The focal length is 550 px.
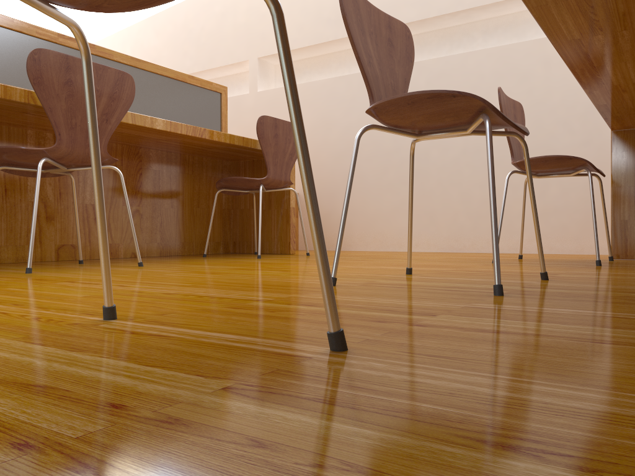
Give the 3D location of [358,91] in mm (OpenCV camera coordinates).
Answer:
(279, -993, 3723)

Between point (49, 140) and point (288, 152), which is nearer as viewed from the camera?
point (49, 140)

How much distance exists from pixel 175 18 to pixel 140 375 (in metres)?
4.83

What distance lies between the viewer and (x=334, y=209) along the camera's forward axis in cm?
384

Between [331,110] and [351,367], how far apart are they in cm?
352

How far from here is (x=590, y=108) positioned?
2943 millimetres

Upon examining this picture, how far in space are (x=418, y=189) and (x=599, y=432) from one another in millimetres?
3240

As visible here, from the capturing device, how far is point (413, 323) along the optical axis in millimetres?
693

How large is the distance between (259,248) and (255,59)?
7.12 ft

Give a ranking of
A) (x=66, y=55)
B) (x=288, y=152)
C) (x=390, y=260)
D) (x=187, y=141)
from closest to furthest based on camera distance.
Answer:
(x=66, y=55) → (x=390, y=260) → (x=187, y=141) → (x=288, y=152)

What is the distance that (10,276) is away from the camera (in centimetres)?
151

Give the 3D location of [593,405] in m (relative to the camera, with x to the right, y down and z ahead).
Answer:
(0.18, 0.11, 0.36)

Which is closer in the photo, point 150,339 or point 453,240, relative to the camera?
point 150,339

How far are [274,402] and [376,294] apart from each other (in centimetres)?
67

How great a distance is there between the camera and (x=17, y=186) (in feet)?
7.45

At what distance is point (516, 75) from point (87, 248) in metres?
2.49

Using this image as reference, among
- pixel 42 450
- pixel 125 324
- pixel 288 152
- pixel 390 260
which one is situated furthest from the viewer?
pixel 288 152

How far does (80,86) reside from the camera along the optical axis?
1.78m

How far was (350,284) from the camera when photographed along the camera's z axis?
1.23m

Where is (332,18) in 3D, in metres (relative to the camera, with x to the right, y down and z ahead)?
(0.10, -1.53, 3.83)

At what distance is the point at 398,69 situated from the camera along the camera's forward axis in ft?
4.70

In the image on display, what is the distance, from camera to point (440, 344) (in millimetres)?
564

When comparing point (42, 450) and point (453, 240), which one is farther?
point (453, 240)
